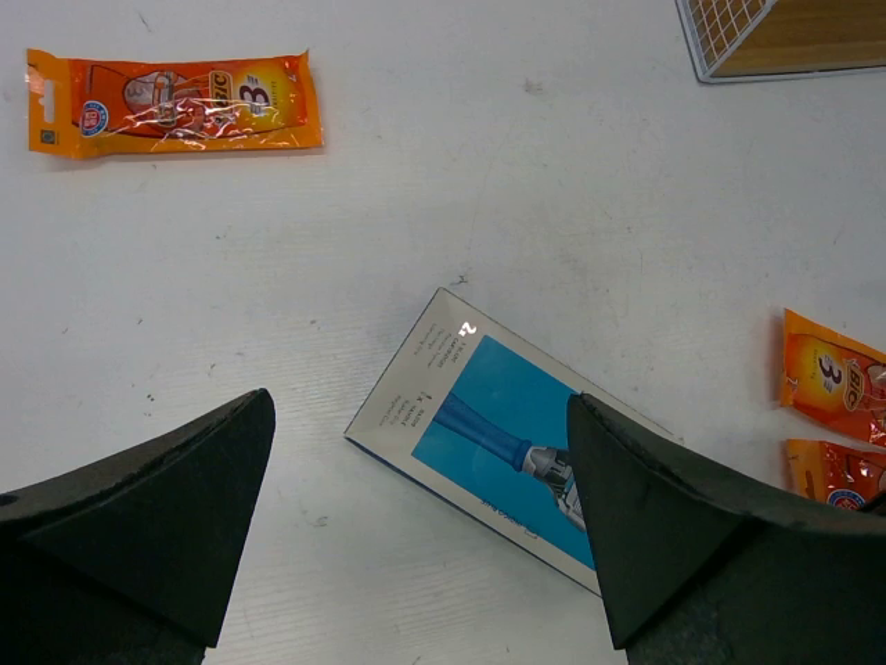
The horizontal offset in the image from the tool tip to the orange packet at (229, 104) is 144 mm left.
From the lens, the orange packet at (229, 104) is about 370 mm away.
